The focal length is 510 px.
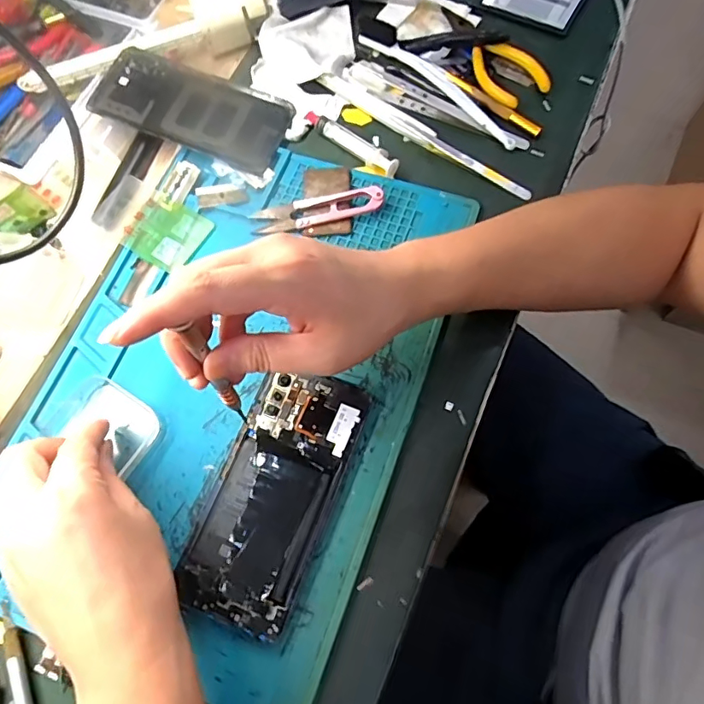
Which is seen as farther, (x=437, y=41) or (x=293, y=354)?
(x=437, y=41)

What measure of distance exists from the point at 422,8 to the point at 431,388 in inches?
13.87

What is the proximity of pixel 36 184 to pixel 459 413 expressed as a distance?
0.398 meters

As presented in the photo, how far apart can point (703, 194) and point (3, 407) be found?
19.92 inches

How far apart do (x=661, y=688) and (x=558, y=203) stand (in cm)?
30.0

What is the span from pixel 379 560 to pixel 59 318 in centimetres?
29.7

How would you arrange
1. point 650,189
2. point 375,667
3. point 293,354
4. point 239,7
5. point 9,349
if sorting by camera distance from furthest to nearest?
point 239,7 > point 9,349 > point 650,189 > point 375,667 > point 293,354

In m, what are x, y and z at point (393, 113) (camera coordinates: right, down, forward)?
(0.034, -0.198, 0.421)

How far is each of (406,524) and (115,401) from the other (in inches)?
8.44

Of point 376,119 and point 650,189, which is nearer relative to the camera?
point 650,189

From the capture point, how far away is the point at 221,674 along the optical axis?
29.5cm

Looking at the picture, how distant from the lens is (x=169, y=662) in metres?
0.237

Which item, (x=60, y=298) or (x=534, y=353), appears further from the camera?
(x=534, y=353)

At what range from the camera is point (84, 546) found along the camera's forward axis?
0.791 feet

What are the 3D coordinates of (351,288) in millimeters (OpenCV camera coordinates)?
(0, -31, 250)

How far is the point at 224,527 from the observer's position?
1.032 ft

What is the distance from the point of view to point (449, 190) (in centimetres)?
39.7

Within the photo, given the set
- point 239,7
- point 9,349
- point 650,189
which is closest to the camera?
point 650,189

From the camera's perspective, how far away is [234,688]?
29.2 cm

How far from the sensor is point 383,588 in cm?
30.7

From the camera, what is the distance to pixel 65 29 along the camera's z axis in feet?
1.550

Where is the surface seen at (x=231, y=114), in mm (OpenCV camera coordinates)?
(-100, -198, 423)

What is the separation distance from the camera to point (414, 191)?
39.6 cm
